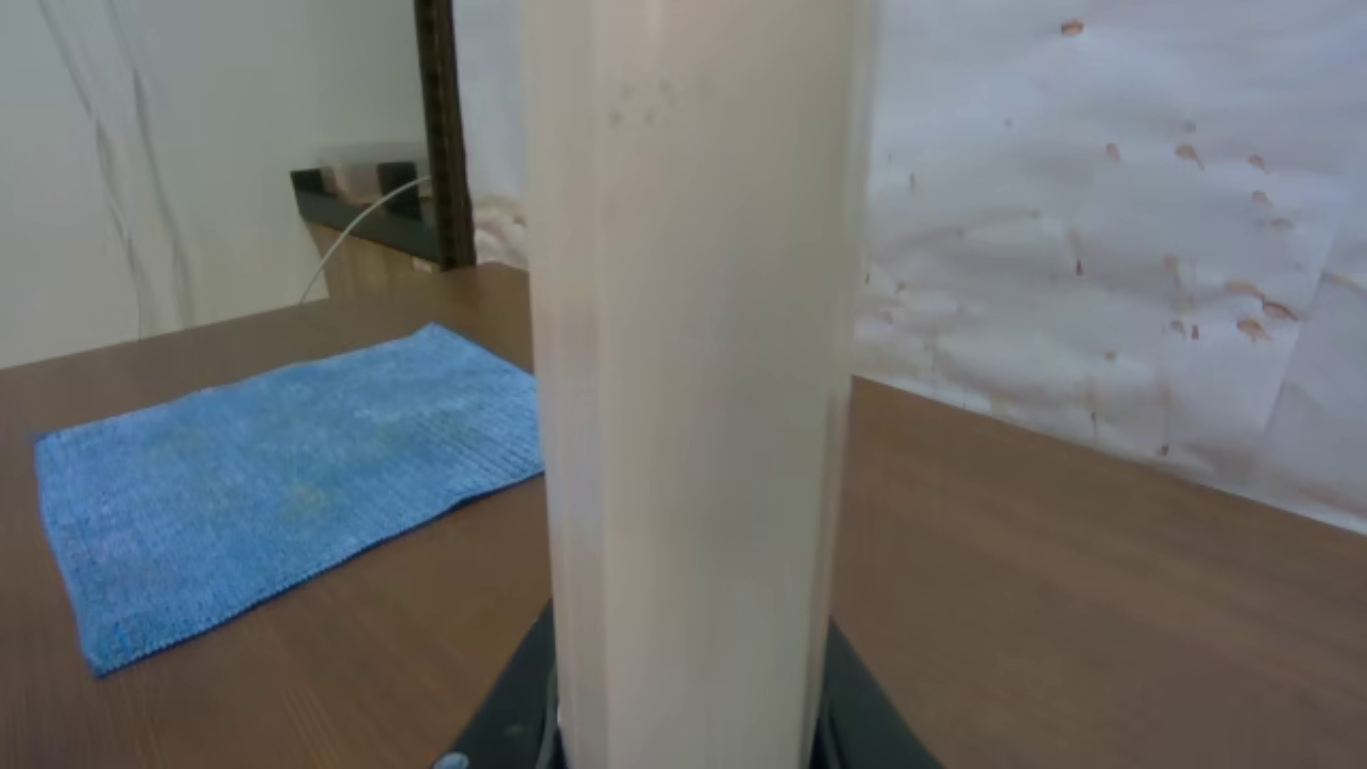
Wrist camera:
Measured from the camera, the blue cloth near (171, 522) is 395 mm away.
